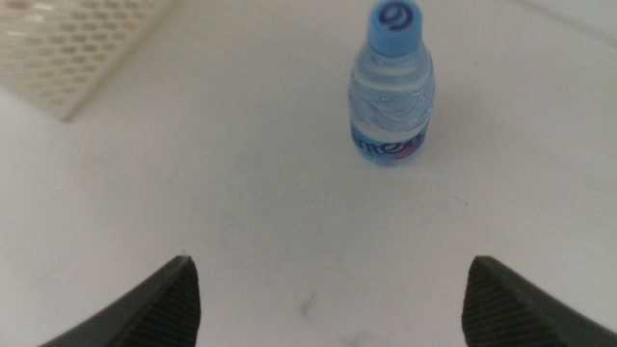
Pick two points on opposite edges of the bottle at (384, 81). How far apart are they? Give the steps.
Actual size ≈ 5.8 cm
Endpoints: (350, 81), (435, 81)
Apparent size = 435 - 350 = 85 px
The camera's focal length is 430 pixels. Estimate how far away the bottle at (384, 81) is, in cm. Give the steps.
Distance from the camera = focal length · actual size / apparent size = 430 · 5.8 / 85 = 29.3 cm
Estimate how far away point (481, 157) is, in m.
0.382
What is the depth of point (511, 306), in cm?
9.3
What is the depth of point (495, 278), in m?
0.101
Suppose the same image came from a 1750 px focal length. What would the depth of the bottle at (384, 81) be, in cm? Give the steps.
Distance from the camera = focal length · actual size / apparent size = 1750 · 5.8 / 85 = 119.4 cm
